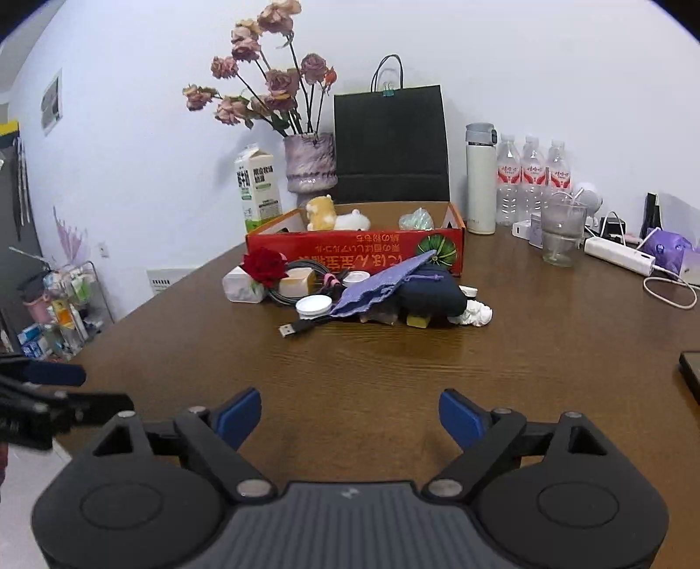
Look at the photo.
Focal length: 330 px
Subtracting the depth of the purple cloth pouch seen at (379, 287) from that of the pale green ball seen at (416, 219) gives 0.260 meters.
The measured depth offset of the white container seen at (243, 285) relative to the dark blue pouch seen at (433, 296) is 0.116 meters.
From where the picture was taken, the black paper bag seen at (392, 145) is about 0.633 meters away.
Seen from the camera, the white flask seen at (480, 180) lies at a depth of 0.574 meters.
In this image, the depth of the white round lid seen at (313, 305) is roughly 0.367 meters.
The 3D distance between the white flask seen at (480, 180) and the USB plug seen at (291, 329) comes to 0.491 meters.
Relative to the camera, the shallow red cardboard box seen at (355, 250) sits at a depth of 0.451 meters.
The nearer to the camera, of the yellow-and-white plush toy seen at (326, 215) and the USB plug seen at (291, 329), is the USB plug.
